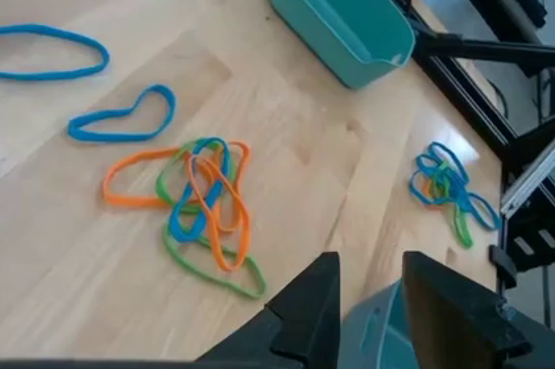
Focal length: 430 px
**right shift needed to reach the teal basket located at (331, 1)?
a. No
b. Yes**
a

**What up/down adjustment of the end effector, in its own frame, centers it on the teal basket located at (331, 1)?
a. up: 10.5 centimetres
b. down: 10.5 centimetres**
a

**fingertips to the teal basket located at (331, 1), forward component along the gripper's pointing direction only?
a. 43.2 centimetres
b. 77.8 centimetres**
a

